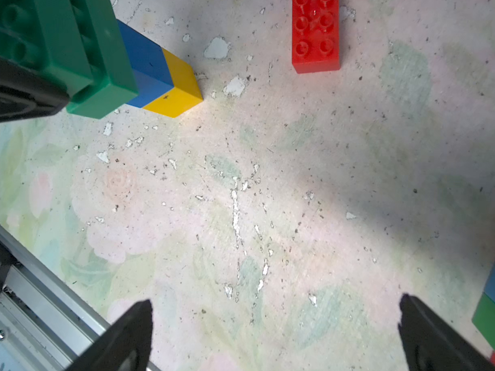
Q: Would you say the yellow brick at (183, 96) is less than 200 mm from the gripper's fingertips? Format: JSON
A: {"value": true}
